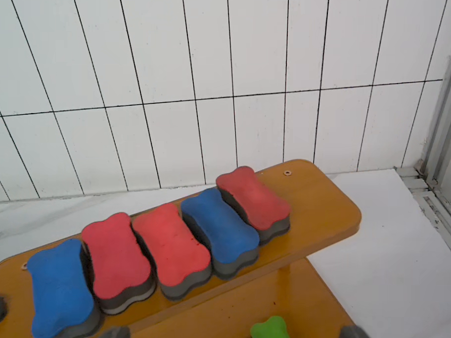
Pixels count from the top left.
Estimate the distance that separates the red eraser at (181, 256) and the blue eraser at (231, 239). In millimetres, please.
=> 36 millimeters
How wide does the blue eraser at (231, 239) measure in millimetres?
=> 34 millimeters
